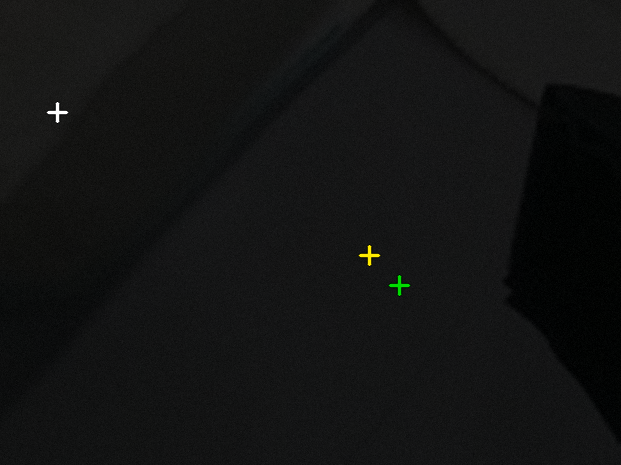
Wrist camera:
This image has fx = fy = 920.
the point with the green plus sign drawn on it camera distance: 15cm
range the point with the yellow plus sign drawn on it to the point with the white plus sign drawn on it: 5cm
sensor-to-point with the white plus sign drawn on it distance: 14cm
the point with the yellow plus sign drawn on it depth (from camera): 15cm
